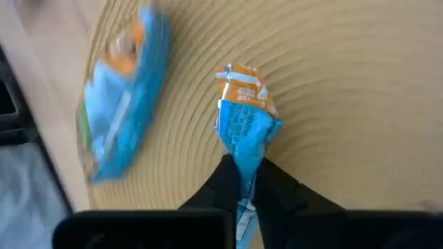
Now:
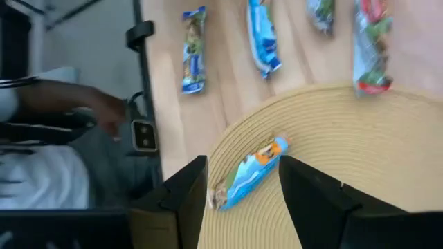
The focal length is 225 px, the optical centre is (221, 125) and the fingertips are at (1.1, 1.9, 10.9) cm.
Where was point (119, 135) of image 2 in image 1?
out of view
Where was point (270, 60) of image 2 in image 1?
out of view
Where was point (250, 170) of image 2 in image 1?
[106, 95]
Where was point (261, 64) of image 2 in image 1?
out of view
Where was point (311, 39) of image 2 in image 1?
out of view
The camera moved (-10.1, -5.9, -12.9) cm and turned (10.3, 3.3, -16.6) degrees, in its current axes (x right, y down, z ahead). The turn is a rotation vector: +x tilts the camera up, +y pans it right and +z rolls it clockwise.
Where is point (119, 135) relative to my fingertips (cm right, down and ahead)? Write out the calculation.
In image 1: out of view, so can't triangulate
Estimated depth: about 31.5 cm
Right of the camera: about -14.5 cm
Down from the camera: about 1.3 cm
From the fingertips = (right, down, depth) - fingertips = (-14.5, 1.3, 31.5) - (1.1, 1.9, 10.9) = (-15.6, -0.6, 20.6) cm
Is that point where the fingertips would close? no
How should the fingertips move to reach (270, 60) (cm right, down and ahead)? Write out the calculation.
In image 1: out of view, so can't triangulate
Estimated depth: about 27.7 cm
Right of the camera = (x - centre x) * depth / focal length = (270 - 221) * 27.7 / 225 = 6.0 cm
Down from the camera = (y - centre y) * depth / focal length = (60 - 125) * 27.7 / 225 = -8.0 cm
From the fingertips = (right, down, depth) - fingertips = (6.0, -8.0, 27.7) - (1.1, 1.9, 10.9) = (4.9, -9.9, 16.8) cm
Is that point where the fingertips would close? no
